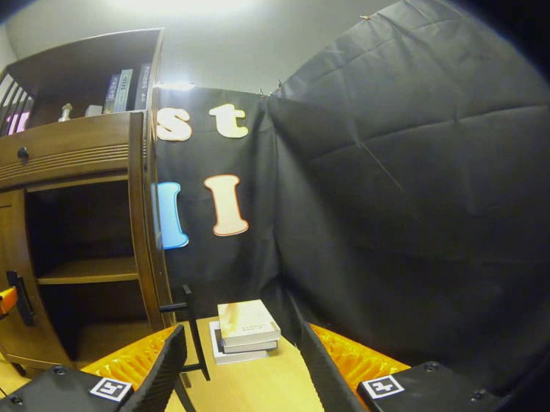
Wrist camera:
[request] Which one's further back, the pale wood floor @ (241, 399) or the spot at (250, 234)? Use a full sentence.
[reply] Comparing the pale wood floor @ (241, 399) with the spot at (250, 234), the object at greater depth is the spot at (250, 234).
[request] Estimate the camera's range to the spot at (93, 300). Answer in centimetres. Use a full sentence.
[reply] Relative to the camera, the spot at (93, 300) sits at a depth of 64.9 cm.
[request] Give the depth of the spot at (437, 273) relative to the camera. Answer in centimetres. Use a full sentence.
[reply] The depth of the spot at (437, 273) is 48.1 cm.
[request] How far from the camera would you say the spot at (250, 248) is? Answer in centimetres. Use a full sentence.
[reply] The estimated depth of the spot at (250, 248) from the camera is 121.4 cm.
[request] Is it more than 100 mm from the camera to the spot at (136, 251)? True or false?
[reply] True.
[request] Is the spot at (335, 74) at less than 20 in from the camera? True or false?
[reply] False.
